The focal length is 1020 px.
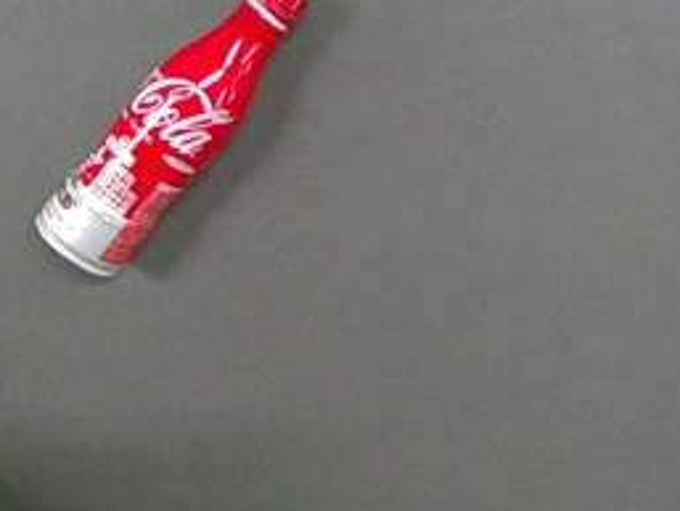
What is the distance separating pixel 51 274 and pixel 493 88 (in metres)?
0.276

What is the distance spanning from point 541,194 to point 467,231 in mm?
47

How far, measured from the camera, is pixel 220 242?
0.594 meters

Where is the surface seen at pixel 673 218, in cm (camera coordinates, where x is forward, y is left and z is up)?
(56.8, -19.0, 2.1)

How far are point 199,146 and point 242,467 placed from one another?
7.69 inches

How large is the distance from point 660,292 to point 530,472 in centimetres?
13.0

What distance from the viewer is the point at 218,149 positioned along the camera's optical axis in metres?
0.556

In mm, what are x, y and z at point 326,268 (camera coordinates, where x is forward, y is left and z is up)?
(591, 7, -7)

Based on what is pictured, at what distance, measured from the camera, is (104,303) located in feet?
1.983

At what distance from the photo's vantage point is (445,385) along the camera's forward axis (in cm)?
59.3

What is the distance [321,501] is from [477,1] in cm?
30.3

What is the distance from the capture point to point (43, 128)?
1.951 ft

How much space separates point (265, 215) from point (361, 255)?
59mm

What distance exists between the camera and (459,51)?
1.861ft

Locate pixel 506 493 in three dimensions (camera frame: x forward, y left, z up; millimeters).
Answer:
(597, -98, -140)

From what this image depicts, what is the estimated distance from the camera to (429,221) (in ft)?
1.908

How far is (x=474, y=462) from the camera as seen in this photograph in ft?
1.958

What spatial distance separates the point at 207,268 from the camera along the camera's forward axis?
597 mm
